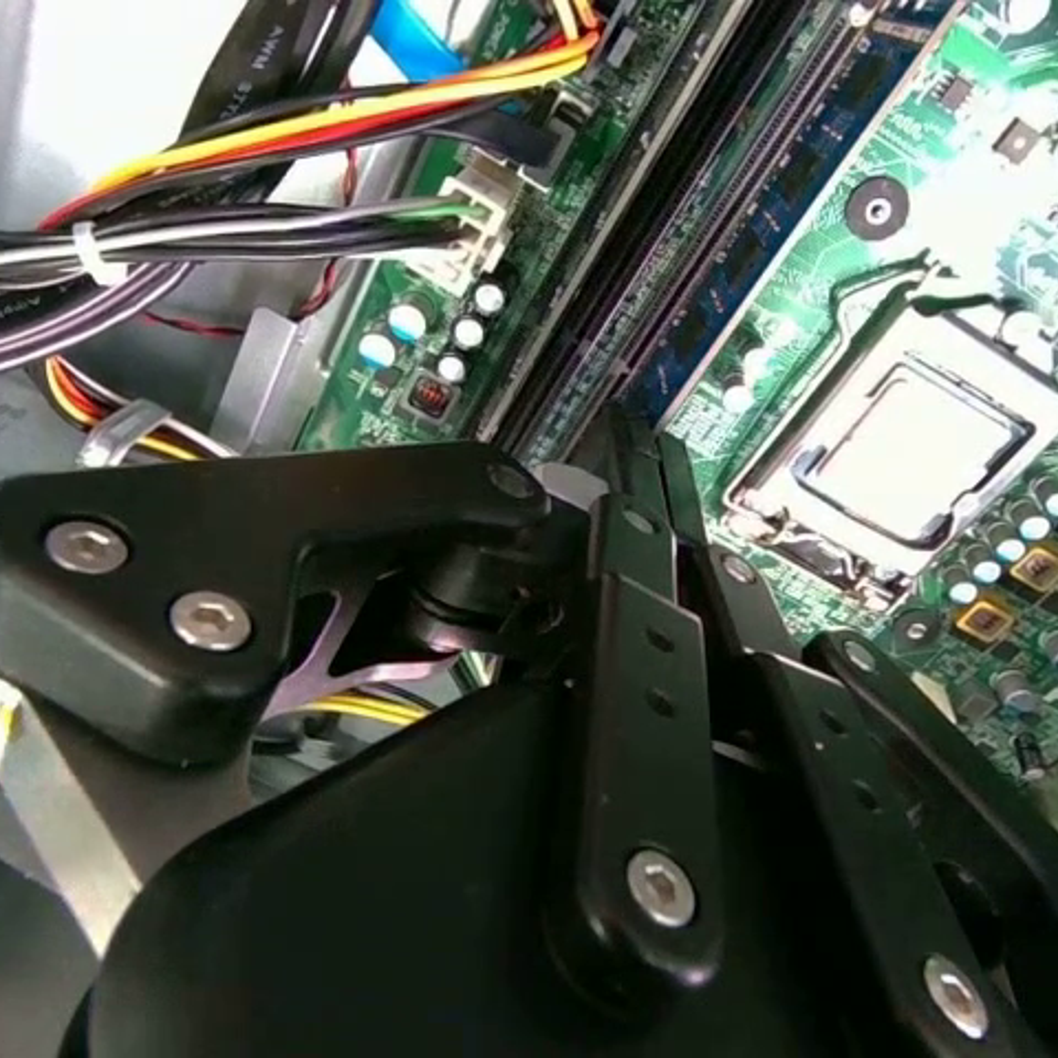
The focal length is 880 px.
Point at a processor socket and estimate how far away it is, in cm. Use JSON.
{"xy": [924, 419], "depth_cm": 18.4}
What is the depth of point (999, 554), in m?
0.20
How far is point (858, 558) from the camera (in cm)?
20.7
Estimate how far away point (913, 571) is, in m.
0.20
